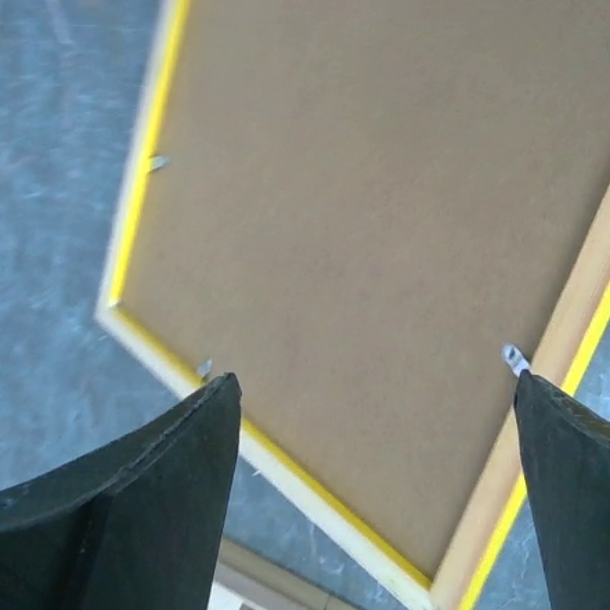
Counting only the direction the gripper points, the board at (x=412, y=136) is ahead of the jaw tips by 175 mm.
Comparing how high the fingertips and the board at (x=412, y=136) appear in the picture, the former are lower.
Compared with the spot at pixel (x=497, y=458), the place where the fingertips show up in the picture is higher.
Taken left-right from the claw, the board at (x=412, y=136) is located 15 mm right.
